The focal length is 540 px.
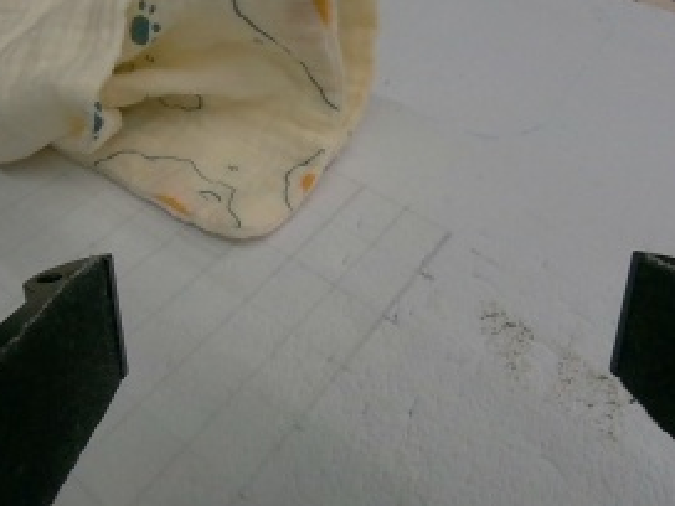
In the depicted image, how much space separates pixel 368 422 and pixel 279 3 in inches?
5.66

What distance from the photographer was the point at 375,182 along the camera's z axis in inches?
8.83

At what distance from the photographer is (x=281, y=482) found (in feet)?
0.472

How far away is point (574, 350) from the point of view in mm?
179

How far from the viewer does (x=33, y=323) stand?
0.067 meters

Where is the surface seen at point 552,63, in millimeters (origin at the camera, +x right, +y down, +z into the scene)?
(116, -103, 298)

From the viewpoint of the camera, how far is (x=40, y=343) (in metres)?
0.069

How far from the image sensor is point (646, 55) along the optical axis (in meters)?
0.312

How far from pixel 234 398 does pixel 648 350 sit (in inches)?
4.33

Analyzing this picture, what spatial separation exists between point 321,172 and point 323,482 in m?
0.124

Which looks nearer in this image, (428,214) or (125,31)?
(125,31)

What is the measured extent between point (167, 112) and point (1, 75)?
0.066 meters

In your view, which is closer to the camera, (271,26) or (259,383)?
(259,383)

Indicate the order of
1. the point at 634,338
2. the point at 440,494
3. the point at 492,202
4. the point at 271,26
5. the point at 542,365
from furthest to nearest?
the point at 492,202 → the point at 271,26 → the point at 542,365 → the point at 440,494 → the point at 634,338

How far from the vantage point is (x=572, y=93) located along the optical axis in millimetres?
280

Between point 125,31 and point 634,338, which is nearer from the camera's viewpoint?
point 634,338

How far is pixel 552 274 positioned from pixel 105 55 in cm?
17.6

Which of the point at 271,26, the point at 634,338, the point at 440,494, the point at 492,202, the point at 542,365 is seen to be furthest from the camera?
the point at 492,202

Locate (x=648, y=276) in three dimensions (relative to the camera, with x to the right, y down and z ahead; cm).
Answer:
(5.0, 0.4, 8.8)

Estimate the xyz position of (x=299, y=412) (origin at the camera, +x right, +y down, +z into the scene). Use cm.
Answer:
(-1.1, 4.7, 15.7)

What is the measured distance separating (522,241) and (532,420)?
7.3 cm

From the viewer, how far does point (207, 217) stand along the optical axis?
0.664ft

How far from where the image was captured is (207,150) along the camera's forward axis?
0.748ft
